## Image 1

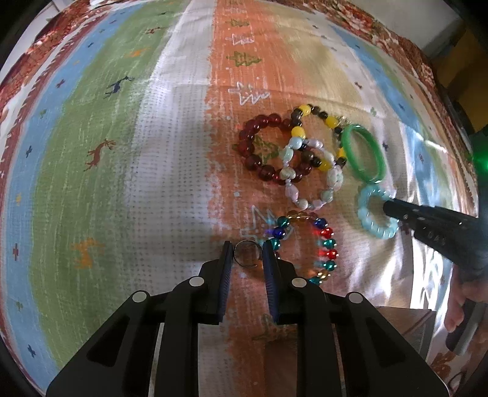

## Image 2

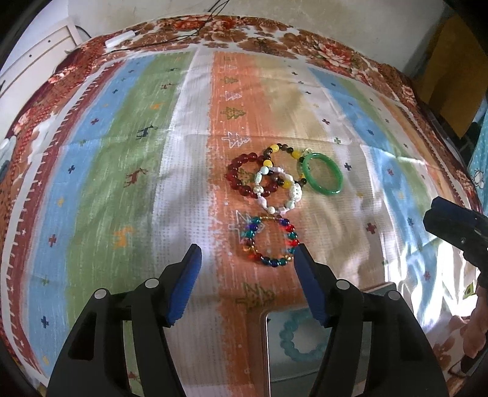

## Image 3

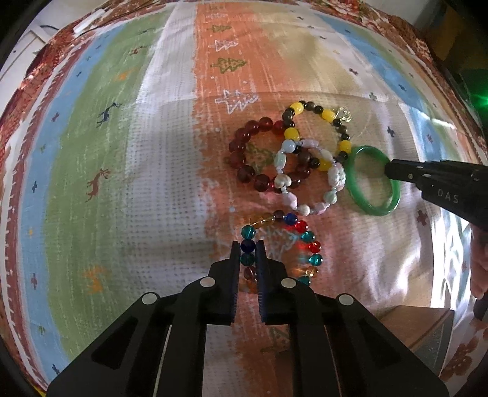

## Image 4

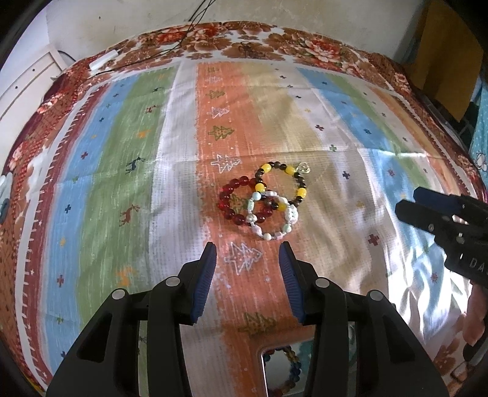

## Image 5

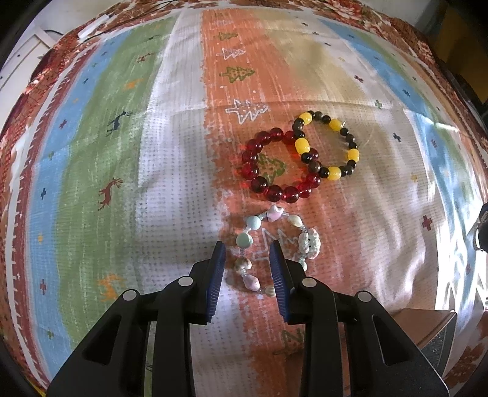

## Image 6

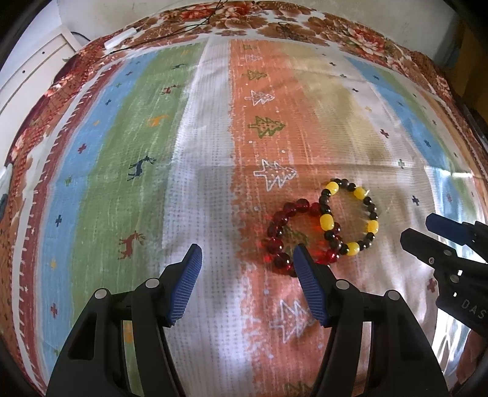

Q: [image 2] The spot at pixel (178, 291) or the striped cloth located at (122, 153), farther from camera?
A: It's the striped cloth located at (122, 153).
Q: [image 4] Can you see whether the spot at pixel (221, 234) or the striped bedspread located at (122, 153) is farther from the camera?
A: My answer is the striped bedspread located at (122, 153).
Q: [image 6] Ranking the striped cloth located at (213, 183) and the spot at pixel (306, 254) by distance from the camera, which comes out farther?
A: The striped cloth located at (213, 183) lies farther out.
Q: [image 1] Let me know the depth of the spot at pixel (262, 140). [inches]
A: 6 inches or so.
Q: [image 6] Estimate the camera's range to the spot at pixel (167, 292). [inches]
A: 3 inches from the camera.
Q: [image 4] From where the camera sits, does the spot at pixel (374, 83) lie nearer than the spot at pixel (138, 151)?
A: nope
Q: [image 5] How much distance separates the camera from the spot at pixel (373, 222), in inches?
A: Roughly 6 inches.
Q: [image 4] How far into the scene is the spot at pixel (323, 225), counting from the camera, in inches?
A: Looks like 9 inches.
